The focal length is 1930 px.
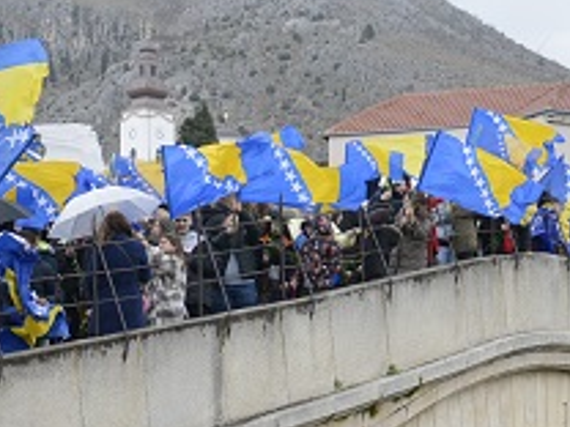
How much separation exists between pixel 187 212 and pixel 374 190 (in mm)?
2602

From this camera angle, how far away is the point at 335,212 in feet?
50.1

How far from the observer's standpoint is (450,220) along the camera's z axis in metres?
15.8

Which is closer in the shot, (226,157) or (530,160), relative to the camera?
(226,157)

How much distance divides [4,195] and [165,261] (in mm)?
1164

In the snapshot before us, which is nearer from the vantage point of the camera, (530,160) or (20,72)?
(20,72)

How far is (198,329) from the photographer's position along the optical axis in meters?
10.7

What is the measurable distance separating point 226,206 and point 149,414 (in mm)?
3495

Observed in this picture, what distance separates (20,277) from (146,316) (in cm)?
94

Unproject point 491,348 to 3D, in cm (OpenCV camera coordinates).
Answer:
(158, 104, 1470)

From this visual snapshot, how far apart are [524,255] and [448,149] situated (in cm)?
121

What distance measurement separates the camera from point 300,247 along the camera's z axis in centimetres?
1389

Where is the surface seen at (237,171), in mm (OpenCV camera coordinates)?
(-376, -333, 15283)

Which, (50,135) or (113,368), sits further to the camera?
(50,135)

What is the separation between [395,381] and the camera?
42.5ft

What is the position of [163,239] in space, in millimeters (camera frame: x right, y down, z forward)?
(-757, 163, 12053)

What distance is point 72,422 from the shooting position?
9.56m

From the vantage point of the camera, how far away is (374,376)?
12859 mm

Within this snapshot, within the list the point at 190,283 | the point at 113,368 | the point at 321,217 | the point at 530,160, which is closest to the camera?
the point at 113,368

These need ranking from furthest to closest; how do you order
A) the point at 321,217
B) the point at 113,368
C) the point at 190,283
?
the point at 321,217
the point at 190,283
the point at 113,368

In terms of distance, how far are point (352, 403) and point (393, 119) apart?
49.8m

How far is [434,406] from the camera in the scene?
1381 centimetres

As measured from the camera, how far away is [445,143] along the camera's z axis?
14926mm
